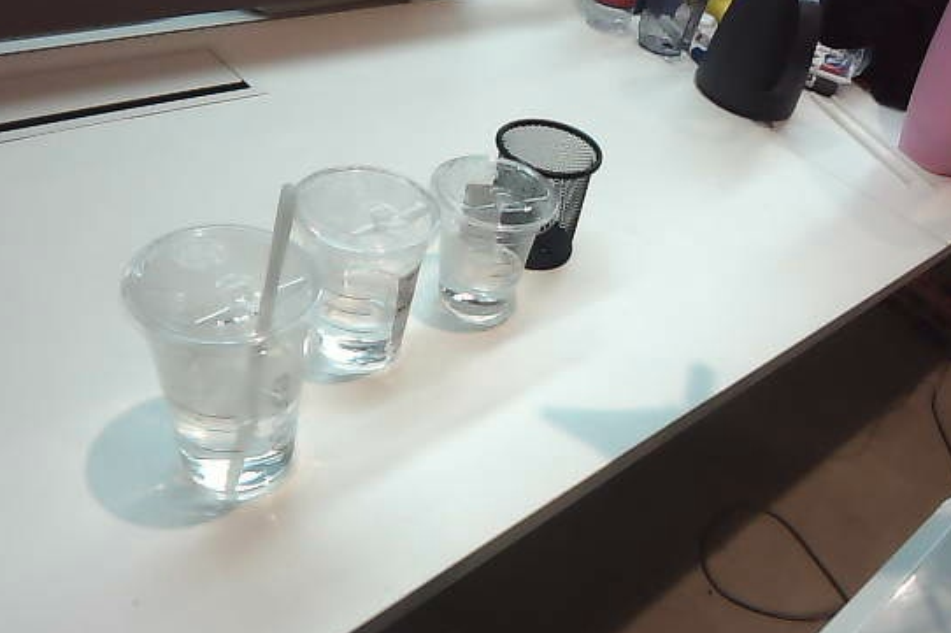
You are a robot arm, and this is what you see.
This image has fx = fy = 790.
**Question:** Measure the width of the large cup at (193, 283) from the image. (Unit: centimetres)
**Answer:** ~8 centimetres.

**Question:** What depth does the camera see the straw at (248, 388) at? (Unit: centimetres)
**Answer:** ~43 centimetres.

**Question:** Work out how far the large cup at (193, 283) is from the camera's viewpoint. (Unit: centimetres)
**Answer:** ~41 centimetres.

